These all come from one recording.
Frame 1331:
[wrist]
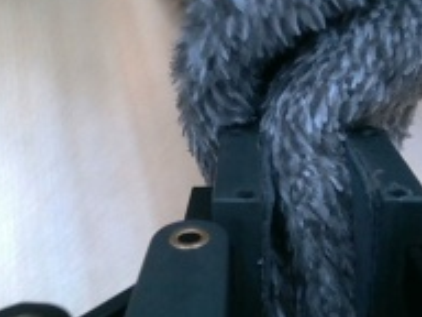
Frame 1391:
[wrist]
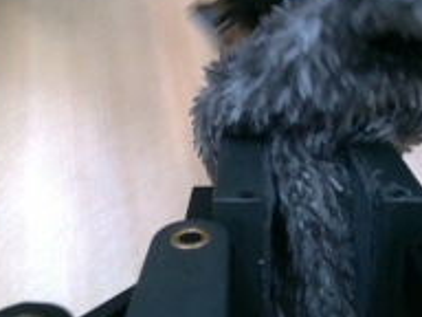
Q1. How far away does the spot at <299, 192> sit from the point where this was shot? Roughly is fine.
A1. Estimated at 0.08m.

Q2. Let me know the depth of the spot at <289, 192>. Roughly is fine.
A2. 0.09m from the camera.

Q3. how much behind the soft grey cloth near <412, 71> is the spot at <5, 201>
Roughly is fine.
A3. Something like 0.10m.

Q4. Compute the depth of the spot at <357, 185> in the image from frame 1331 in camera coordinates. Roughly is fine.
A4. Close to 0.08m.

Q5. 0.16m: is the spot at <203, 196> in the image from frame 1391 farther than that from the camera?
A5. nope

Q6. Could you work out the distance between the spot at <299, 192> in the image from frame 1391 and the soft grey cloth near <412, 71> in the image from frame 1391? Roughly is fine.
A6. Best guess: 0.03m.

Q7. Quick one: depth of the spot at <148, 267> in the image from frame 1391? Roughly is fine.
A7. 0.06m from the camera.

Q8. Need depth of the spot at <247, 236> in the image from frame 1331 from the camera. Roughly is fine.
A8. The depth is 0.07m.

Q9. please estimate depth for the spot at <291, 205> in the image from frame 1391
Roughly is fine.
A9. 0.08m.

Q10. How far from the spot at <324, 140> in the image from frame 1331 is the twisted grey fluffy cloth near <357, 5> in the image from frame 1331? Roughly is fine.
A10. They're about 0.03m apart.

